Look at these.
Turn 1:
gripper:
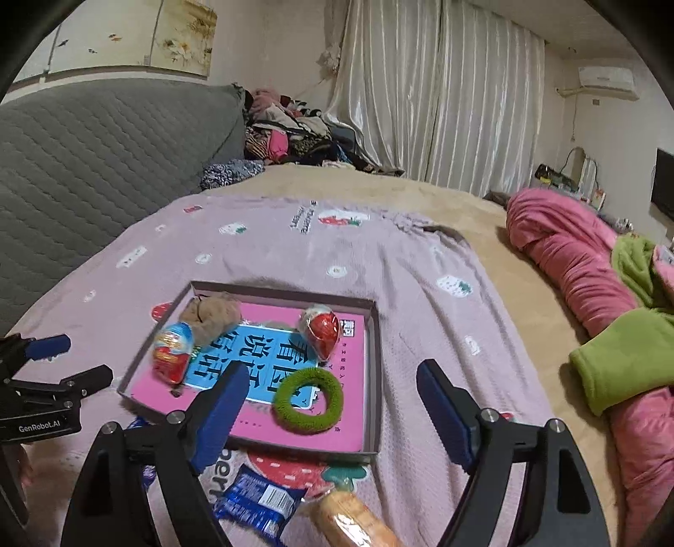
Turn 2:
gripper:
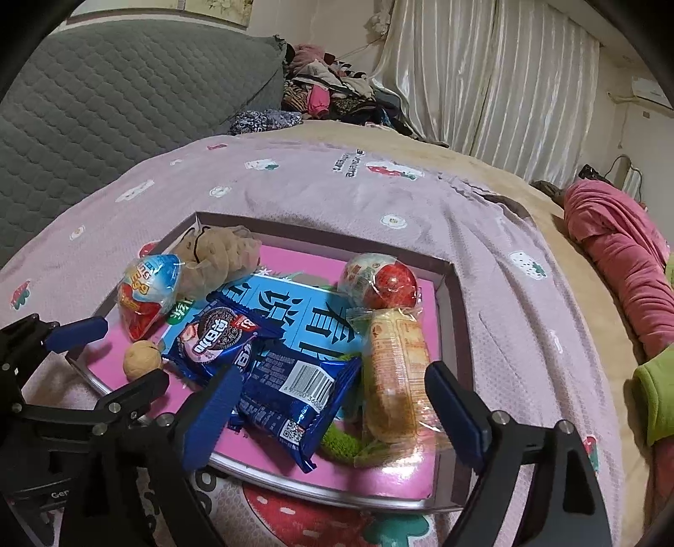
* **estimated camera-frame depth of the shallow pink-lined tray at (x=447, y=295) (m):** 0.237
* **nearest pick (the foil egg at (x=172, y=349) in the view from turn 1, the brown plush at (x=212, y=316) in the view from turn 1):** foil egg
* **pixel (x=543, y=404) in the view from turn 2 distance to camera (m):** 0.160
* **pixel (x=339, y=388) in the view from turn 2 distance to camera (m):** 0.135
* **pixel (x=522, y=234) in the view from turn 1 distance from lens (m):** 0.618
